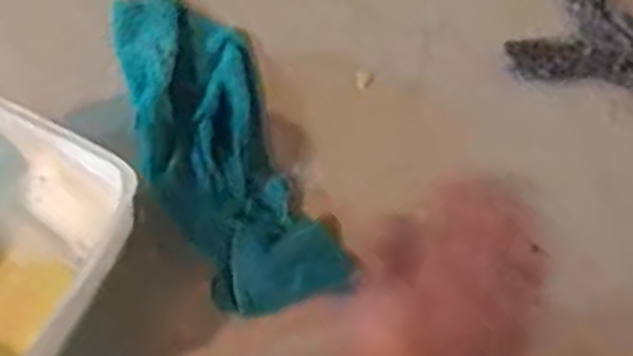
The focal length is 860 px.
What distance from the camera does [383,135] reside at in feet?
2.116

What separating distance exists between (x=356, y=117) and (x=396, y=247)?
10.2 centimetres

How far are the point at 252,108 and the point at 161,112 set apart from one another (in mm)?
68

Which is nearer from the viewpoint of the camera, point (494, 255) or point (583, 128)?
point (494, 255)

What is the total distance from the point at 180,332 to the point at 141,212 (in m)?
0.086

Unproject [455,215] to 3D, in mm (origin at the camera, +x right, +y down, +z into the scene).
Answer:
(95, 26, 630)

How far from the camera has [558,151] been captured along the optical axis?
687mm

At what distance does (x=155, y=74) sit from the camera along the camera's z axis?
0.613 meters

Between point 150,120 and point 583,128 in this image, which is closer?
point 150,120

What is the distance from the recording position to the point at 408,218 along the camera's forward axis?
0.626 m

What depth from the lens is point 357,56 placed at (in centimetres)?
68.4

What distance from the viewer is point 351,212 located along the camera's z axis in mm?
623

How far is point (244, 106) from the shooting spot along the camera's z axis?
0.627 meters

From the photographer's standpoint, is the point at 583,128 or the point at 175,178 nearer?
the point at 175,178

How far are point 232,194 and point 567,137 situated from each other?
26.5cm

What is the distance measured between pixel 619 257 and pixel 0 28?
49.2cm

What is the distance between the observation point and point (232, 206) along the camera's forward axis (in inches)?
23.66

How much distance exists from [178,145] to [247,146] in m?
0.050

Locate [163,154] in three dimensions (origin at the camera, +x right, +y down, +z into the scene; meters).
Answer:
(-0.109, -0.017, 0.600)

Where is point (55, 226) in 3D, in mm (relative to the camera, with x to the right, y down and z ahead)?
(-155, 29, 495)

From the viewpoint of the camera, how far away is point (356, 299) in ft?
1.967
